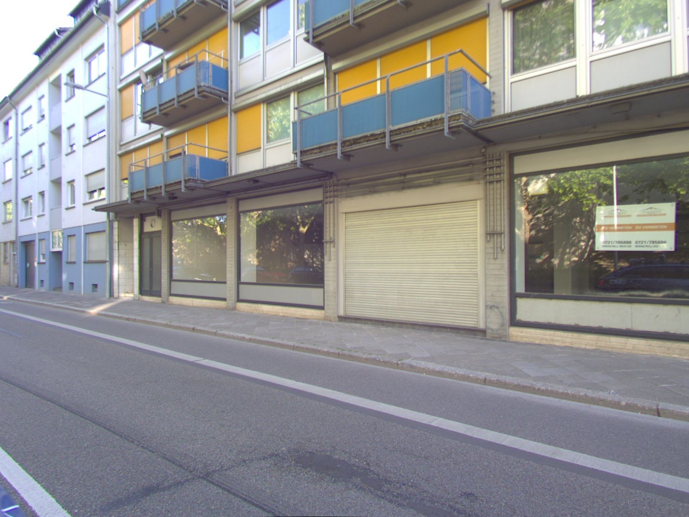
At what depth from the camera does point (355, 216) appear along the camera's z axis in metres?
10.2

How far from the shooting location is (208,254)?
1671 cm

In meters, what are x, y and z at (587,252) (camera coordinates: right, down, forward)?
(7.65, -0.18, 14.11)

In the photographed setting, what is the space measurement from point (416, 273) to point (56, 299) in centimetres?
1765

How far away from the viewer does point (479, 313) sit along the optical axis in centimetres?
840

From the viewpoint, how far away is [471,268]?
8.53m

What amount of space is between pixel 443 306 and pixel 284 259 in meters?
12.2

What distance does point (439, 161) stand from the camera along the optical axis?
8.81 m

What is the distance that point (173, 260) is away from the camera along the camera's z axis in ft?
51.1

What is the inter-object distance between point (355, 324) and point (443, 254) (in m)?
2.62

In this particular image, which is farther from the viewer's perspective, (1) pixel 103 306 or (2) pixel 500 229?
(1) pixel 103 306

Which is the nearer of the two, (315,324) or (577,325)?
(577,325)

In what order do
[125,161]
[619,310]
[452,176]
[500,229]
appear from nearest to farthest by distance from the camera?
1. [619,310]
2. [500,229]
3. [452,176]
4. [125,161]

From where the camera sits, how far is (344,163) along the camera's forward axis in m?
9.51

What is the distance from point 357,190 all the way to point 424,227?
1.97m

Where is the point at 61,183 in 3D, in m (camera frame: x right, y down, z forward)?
(-15.18, -3.93, 22.12)

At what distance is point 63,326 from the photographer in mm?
10943

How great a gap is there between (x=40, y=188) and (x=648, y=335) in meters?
29.2

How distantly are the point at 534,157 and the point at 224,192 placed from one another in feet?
28.8

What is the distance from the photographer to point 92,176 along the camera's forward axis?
64.9ft

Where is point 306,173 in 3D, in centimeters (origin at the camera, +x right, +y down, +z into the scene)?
(-92, -202, 1042)

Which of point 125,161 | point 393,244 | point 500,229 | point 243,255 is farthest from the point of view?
point 125,161
